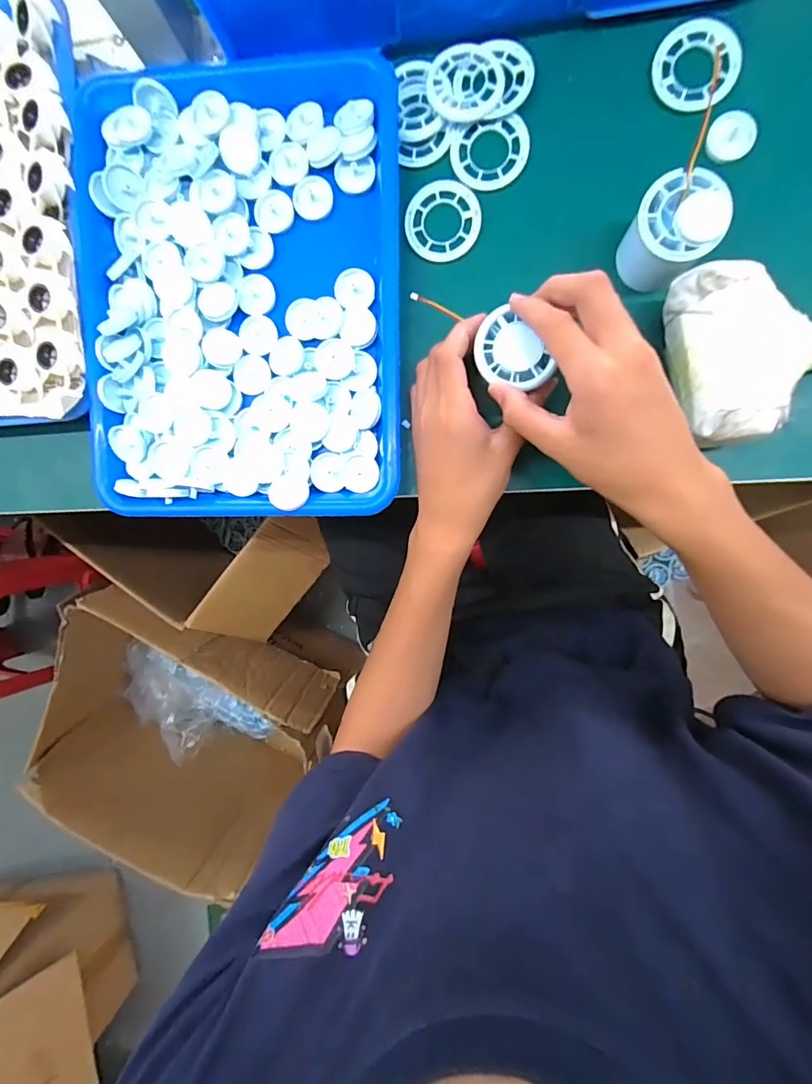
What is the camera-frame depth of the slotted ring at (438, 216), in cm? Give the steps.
Opposite edges: (443, 179), (443, 264)
Actual size parallel to the image plane ≈ 6.6 cm
Apparent size = 264 − 179 = 85 px
Focal length ≈ 450 px
Depth = focal length × actual size ÷ apparent size = 450 × 6.6 ÷ 85 = 34.9 cm
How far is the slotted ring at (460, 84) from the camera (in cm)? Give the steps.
Opposite edges: (465, 43), (465, 124)
Actual size parallel to the image plane ≈ 6.0 cm
Apparent size = 124 − 43 = 81 px
Depth = focal length × actual size ÷ apparent size = 450 × 6.0 ÷ 81 = 33.3 cm
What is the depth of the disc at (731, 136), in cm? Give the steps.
Opposite edges: (731, 110), (731, 163)
Actual size parallel to the image plane ≈ 3.8 cm
Apparent size = 163 − 110 = 53 px
Depth = focal length × actual size ÷ apparent size = 450 × 3.8 ÷ 53 = 32.3 cm
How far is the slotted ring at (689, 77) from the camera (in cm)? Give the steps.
Opposite edges: (696, 18), (696, 113)
Actual size parallel to the image plane ≈ 6.9 cm
Apparent size = 113 − 18 = 95 px
Depth = focal length × actual size ÷ apparent size = 450 × 6.9 ÷ 95 = 32.7 cm
